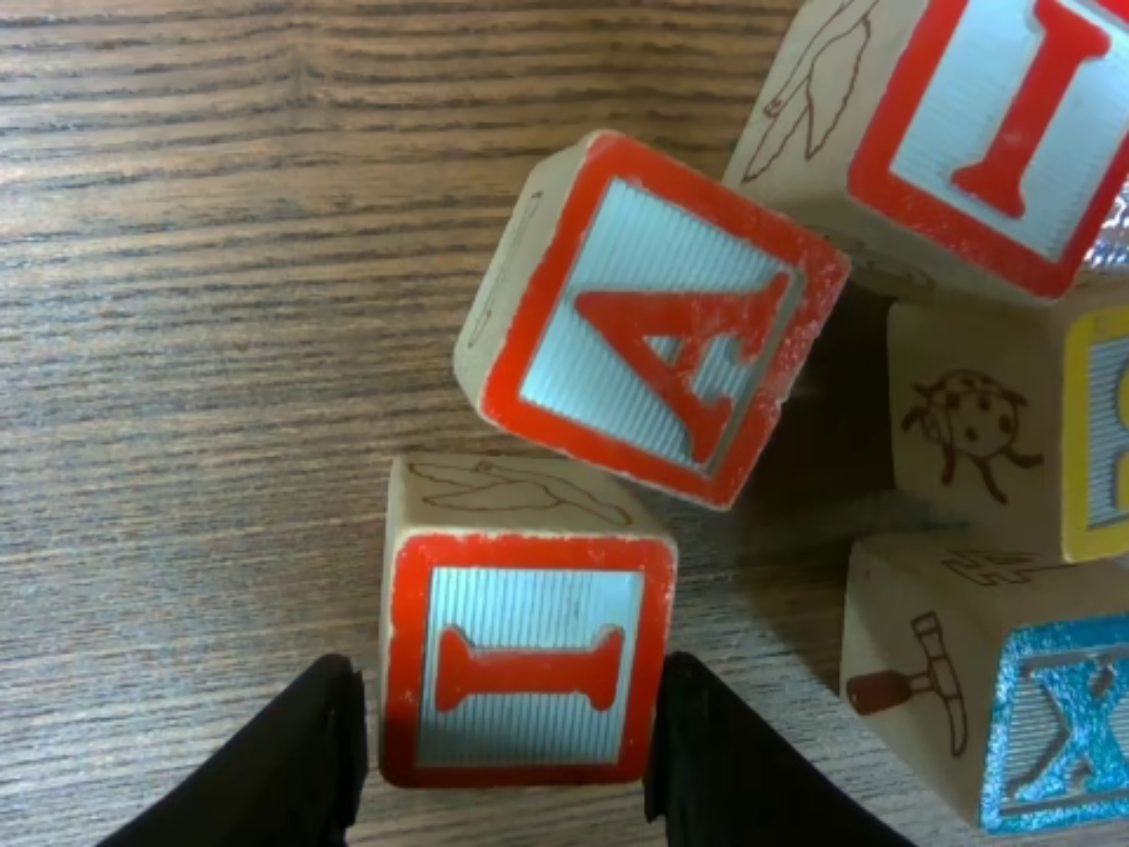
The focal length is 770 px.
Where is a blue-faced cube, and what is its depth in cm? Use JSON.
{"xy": [1021, 657], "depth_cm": 9.0}
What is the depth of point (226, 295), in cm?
9.5
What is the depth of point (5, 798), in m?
0.105
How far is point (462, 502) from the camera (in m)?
0.085
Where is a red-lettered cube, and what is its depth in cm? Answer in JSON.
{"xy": [953, 121], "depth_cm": 7.4}
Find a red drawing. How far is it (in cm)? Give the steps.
Position in the image: (478, 671)
Edge pixels: (438, 669), (619, 669)
Apparent span = 619 - 438 = 181 px
Physical span ≈ 1.9 cm
Distance = focal length · physical span / apparent span = 770 · 1.9 / 181 = 8.1 cm
